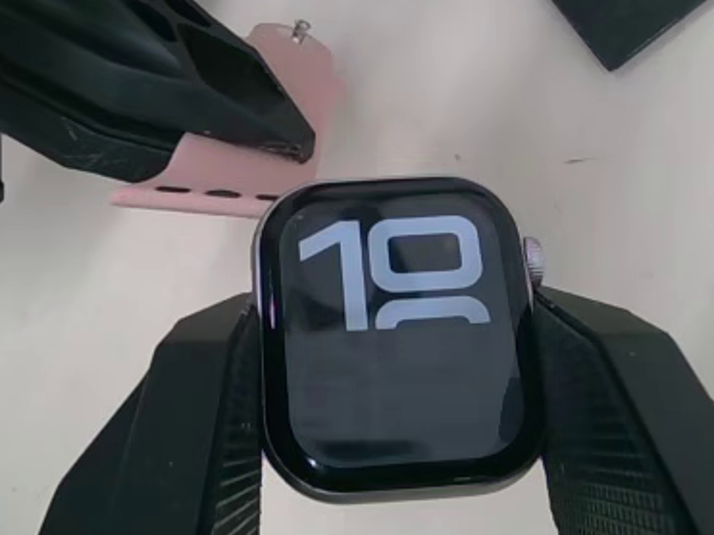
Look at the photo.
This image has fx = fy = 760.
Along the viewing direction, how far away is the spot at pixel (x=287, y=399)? approximately 3.6 inches
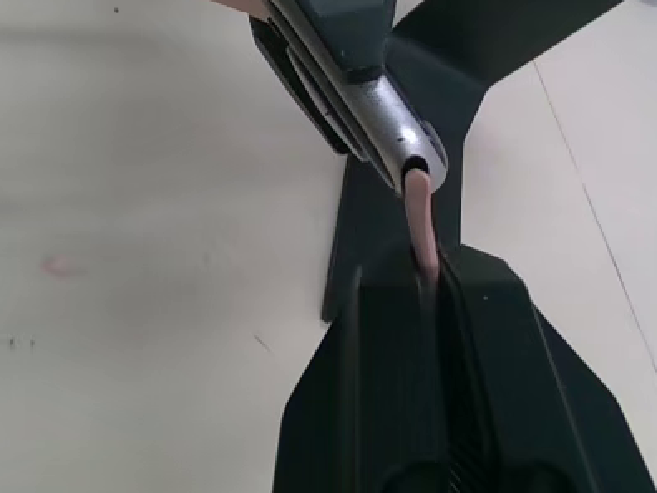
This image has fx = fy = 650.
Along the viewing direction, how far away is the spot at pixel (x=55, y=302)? approximately 7.2 inches
